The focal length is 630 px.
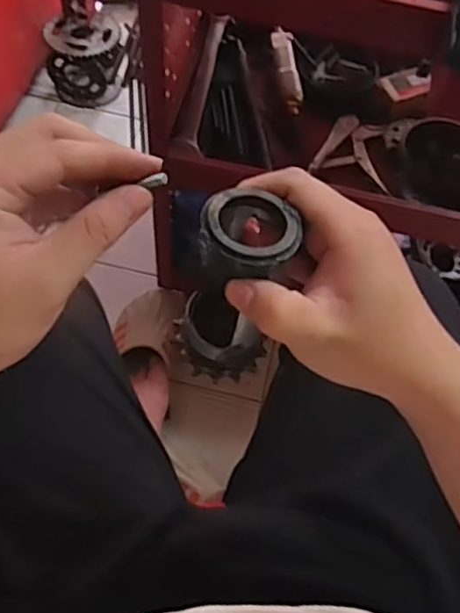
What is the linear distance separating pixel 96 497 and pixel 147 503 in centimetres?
3.6

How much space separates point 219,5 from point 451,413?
1052mm

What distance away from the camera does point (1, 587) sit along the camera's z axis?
1.431ft

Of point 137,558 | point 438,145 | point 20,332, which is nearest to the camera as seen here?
point 20,332

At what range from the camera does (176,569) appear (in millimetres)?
452

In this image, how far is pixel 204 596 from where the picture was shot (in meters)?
0.442

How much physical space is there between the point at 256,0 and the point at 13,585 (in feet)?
3.490

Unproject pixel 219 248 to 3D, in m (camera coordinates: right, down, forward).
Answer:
(-0.005, -0.027, 0.296)

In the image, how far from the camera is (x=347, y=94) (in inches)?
39.71

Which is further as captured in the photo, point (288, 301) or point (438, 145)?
point (438, 145)

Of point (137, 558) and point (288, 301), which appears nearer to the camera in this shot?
point (288, 301)

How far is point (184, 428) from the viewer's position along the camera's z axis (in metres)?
1.105

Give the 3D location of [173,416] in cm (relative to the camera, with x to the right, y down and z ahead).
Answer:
(-9.6, 18.6, 110.8)

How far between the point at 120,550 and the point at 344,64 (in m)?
0.836

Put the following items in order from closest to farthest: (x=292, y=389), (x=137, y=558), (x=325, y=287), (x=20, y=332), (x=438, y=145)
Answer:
(x=20, y=332), (x=325, y=287), (x=137, y=558), (x=292, y=389), (x=438, y=145)

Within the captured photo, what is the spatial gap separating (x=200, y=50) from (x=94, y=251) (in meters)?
0.814

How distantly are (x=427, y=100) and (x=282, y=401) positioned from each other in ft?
2.022

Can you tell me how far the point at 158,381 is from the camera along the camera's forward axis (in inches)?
41.94

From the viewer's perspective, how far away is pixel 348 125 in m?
0.986

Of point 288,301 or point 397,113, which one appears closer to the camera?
point 288,301

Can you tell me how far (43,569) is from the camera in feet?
1.462

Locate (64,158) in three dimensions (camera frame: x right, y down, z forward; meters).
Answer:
(-0.074, -0.067, 0.281)

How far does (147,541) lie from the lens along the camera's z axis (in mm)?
459
